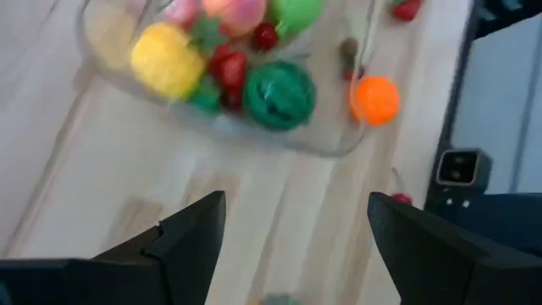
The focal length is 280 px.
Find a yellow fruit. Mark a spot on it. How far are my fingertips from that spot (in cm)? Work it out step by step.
Where the fingertips would meet: pixel (298, 203), depth ~ 11.0 cm
Yellow fruit: pixel (168, 62), depth ~ 19.4 cm
Forward = object depth - fingertip depth = 19.4 - 11.0 = 8.4 cm
Right of the fingertips ~ -8.5 cm
Down from the fingertips ~ -8.5 cm
Straight-line distance = sqrt(forward**2 + right**2 + down**2) = sqrt(8.4**2 + (-8.5)**2 + (-8.5)**2) = 14.7 cm
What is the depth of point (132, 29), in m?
0.228
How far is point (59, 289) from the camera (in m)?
0.035
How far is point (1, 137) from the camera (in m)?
0.194
